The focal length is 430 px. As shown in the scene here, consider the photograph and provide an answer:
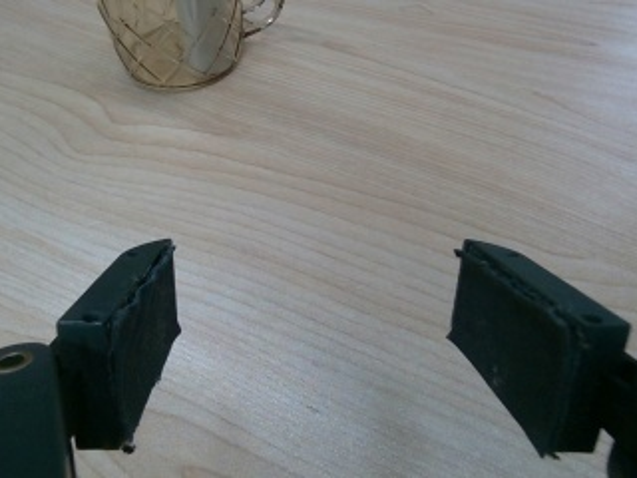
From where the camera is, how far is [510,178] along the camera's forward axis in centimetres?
19.9

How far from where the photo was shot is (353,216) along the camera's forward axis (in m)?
0.184

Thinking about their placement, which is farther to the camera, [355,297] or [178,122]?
[178,122]

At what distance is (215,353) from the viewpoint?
0.149 meters

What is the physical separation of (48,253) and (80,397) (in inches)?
5.04

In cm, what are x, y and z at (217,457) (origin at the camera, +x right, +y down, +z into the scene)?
(-3.1, 6.7, 13.0)

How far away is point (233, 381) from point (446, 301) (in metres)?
0.082

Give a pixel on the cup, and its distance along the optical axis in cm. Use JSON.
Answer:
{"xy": [178, 44], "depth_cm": 20.7}

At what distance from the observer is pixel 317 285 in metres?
0.165

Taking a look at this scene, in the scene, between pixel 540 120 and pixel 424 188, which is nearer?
pixel 424 188

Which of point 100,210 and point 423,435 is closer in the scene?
point 423,435

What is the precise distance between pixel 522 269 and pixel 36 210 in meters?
0.190

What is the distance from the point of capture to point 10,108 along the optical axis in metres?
0.218

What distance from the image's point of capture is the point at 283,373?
0.146 m

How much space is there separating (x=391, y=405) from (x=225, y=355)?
5.7cm

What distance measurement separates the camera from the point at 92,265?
166 mm

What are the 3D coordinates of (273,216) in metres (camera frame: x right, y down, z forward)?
(-0.019, -0.010, 0.183)

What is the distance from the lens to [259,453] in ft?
0.432
